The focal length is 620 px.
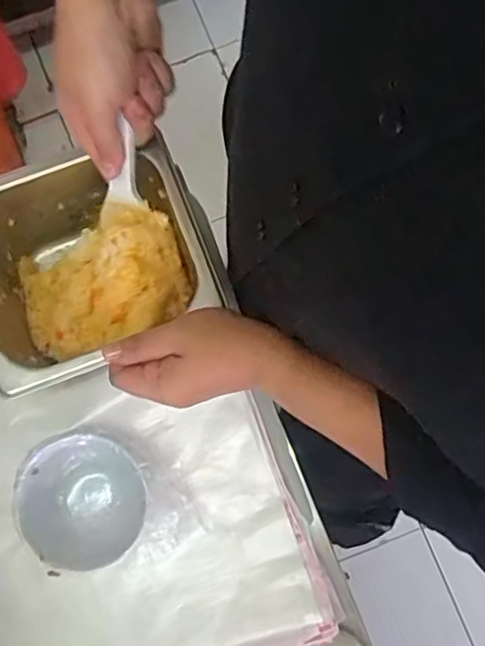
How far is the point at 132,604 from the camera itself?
486 mm

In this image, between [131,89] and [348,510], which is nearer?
[131,89]

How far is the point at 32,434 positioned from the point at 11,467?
31 millimetres

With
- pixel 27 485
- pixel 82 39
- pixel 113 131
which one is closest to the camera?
pixel 82 39

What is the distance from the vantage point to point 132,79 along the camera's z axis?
1.311ft

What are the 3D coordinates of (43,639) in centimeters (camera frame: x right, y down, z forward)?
(-15.7, 25.1, 47.6)

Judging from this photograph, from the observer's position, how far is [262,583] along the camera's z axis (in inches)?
19.03

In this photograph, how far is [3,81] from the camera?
3.840 feet

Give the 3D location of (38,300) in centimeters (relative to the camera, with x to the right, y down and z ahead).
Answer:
(-16.8, -1.8, 50.3)

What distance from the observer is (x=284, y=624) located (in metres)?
0.472

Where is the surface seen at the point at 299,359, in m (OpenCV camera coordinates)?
(0.036, 0.024, 0.405)

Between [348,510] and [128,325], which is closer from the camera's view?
[128,325]

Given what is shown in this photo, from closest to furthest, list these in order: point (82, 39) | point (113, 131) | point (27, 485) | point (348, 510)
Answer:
point (82, 39), point (113, 131), point (27, 485), point (348, 510)

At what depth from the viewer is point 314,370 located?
1.317 ft

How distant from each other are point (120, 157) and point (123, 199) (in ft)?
0.127

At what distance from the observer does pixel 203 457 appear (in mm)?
509

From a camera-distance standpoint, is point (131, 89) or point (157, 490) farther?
point (157, 490)

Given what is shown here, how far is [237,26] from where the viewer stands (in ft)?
5.077

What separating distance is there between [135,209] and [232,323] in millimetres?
121

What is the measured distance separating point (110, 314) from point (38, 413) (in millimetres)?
130

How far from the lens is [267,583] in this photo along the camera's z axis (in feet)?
1.584

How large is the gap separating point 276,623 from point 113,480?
16.9 cm

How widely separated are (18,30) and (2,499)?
119.1 centimetres
